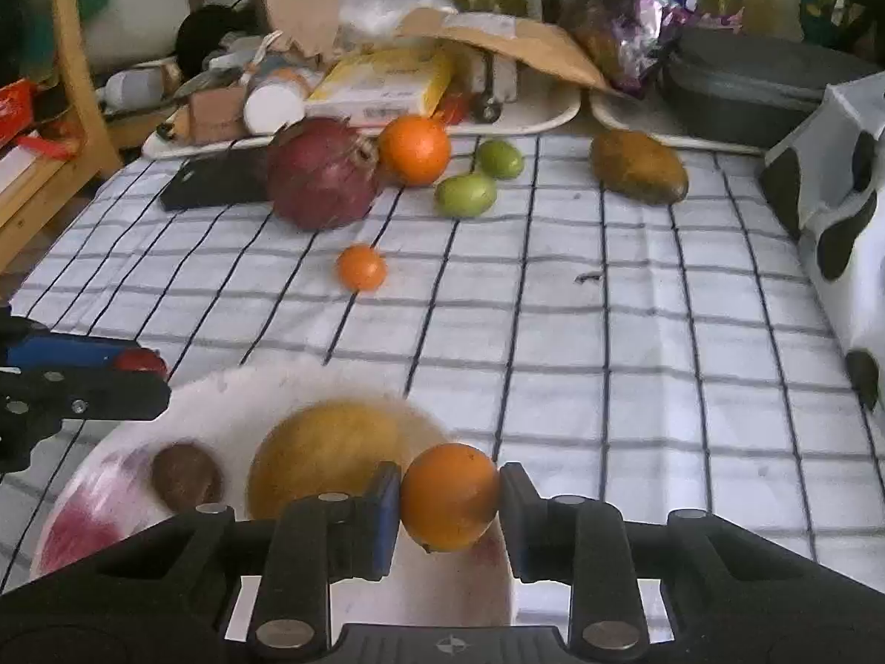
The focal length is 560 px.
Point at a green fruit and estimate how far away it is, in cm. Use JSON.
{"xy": [466, 194], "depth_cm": 34.0}
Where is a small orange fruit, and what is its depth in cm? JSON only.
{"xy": [450, 486], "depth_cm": 12.7}
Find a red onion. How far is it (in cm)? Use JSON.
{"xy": [323, 168], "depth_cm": 31.5}
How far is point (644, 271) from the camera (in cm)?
29.9
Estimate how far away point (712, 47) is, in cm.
35.0
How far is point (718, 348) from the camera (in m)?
0.258
